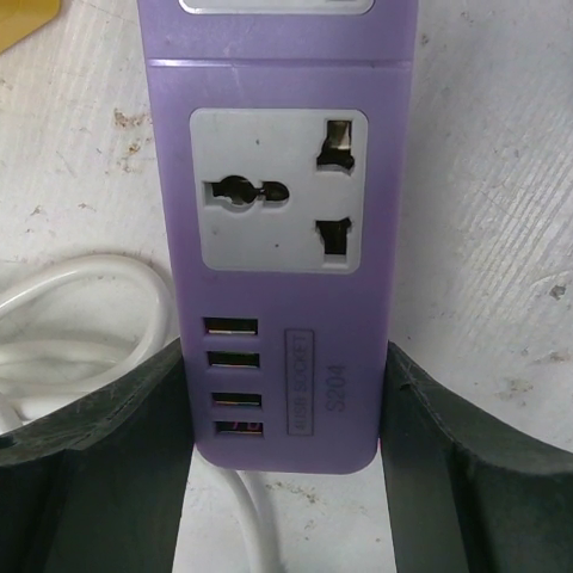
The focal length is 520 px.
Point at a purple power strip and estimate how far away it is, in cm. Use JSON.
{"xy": [229, 60], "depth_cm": 9.1}
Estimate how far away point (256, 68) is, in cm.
9.2
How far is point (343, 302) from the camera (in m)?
0.113
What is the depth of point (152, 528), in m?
0.102
